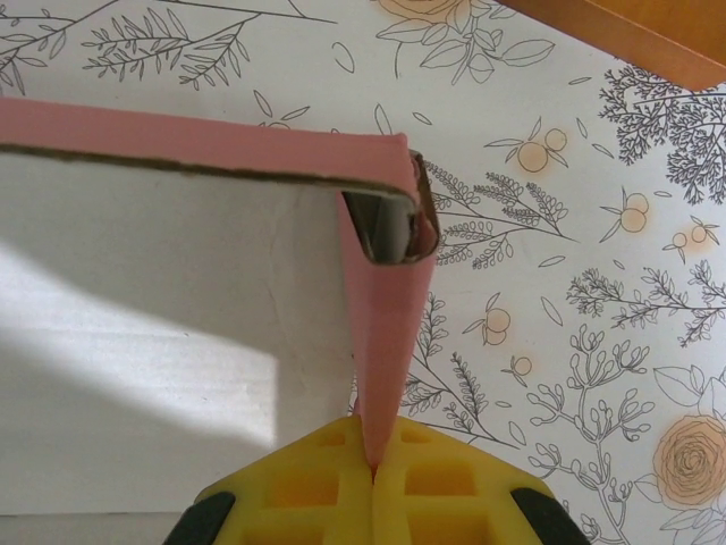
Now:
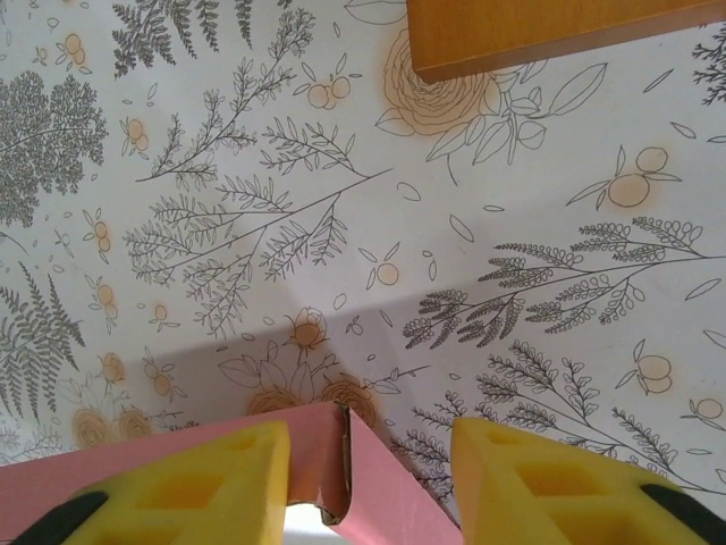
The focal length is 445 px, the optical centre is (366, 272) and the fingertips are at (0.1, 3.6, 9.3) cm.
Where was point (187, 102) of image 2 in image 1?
out of view
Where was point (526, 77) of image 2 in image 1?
[496, 16]
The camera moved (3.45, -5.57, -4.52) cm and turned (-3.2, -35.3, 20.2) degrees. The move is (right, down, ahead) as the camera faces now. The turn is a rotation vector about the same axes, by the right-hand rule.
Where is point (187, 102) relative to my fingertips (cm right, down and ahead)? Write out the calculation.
Match in image 1: out of view, so can't triangulate
Depth ≈ 20.6 cm
Right of the camera = (x - centre x) · depth / focal length = (187 - 366) · 20.6 / 445 = -8.3 cm
Down from the camera = (y - centre y) · depth / focal length = (102 - 272) · 20.6 / 445 = -7.9 cm
From the fingertips = (right, down, depth) - fingertips = (-8.3, -7.9, 20.6) - (0.1, 3.6, 9.3) = (-8.4, -11.5, 11.3) cm
Between the fingers? no
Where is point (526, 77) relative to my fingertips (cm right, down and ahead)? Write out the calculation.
Match in image 1: (496, 16)
Lens distortion: small
Without the rotation = (496, 16) rotated by (3.2, 35.3, -20.2) degrees = (747, -243)
Parallax in y = -243 - 77 = -320 px
Pixels from centre = -243 - 272 = -515 px
Depth = (focal length · move down - pixels from centre · move ahead) / parallax = (445 · (-5.57) - (-515) · (-4.52)) / (-320) = (-2478.65 - 2327.8) / (-320) = -4806.45 / (-320) = 15.0 cm
Right of the camera = (x - centre x) · depth / focal length = (526 - 366) · 15.0 / 445 = 5.4 cm
Down from the camera = (y - centre y) · depth / focal length = (77 - 272) · 15.0 / 445 = -6.6 cm
From the fingertips = (right, down, depth) - fingertips = (5.4, -6.6, 15.0) - (0.1, 3.6, 9.3) = (5.3, -10.2, 5.7) cm
Between the fingers? no
